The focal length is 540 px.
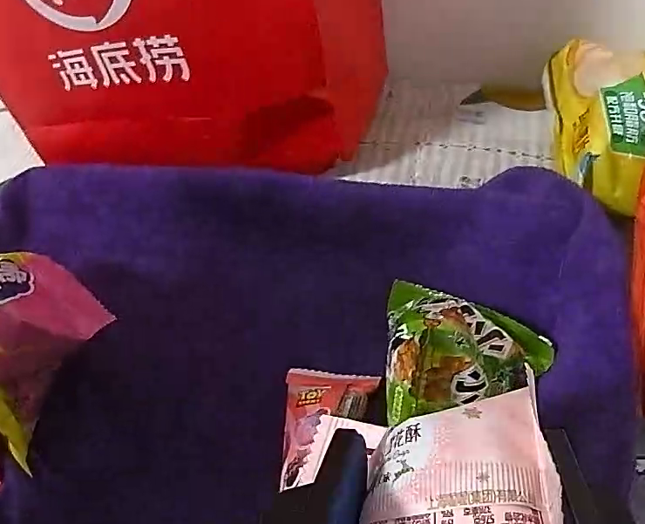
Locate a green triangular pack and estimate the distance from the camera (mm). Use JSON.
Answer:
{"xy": [453, 348], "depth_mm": 157}

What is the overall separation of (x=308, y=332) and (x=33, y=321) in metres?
0.12

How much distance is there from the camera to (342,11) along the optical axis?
23.7cm

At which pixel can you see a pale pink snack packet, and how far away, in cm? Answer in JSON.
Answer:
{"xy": [466, 509], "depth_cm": 8.7}

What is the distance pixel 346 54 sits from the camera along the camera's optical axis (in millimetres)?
254

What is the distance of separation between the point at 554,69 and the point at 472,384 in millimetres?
200

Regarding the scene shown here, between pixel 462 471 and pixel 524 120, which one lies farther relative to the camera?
pixel 524 120

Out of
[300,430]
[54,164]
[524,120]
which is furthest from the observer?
[54,164]

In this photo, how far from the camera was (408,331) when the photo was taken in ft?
0.58

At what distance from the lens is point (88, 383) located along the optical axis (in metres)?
0.24

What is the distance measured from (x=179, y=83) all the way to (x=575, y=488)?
241 mm

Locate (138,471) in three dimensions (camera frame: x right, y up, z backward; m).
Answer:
(-0.084, -0.086, -0.210)

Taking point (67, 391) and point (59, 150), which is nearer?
point (67, 391)

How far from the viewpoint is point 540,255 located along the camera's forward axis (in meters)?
0.20

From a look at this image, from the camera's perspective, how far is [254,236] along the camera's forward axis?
10.03 inches

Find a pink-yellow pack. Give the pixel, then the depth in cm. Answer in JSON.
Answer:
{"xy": [4, 335], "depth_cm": 19.4}

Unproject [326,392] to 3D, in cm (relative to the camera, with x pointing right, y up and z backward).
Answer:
(0.1, -4.9, -19.8)

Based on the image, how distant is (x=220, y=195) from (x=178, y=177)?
0.090ft

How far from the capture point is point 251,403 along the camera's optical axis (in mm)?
218

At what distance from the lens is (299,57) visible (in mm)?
226
